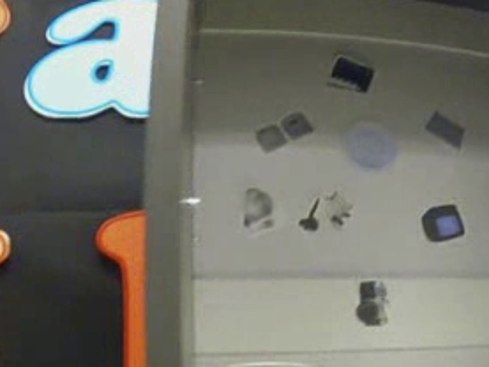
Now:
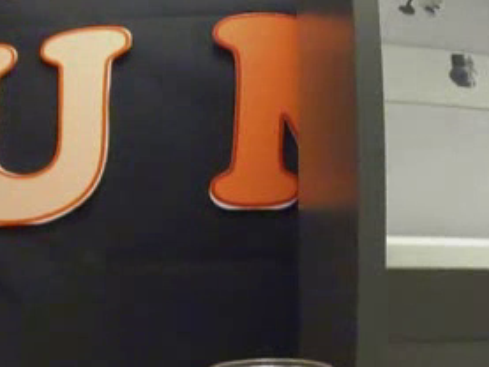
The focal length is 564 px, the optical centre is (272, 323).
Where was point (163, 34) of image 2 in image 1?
[45, 234]
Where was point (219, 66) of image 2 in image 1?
[105, 279]
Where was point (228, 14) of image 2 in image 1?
[114, 212]
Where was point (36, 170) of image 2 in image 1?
out of view
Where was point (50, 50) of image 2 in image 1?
out of view
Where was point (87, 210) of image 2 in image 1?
out of view
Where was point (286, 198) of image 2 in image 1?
out of view
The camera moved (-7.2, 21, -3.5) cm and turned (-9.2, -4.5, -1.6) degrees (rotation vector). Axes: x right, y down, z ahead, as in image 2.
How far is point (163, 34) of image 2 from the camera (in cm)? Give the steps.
In image 1: (45, 234)
Lens distortion: too large to triangulate
Estimated depth: about 66.4 cm
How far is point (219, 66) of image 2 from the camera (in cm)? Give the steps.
In image 1: (105, 279)
Lens distortion: too large to triangulate
Estimated depth: about 67.3 cm
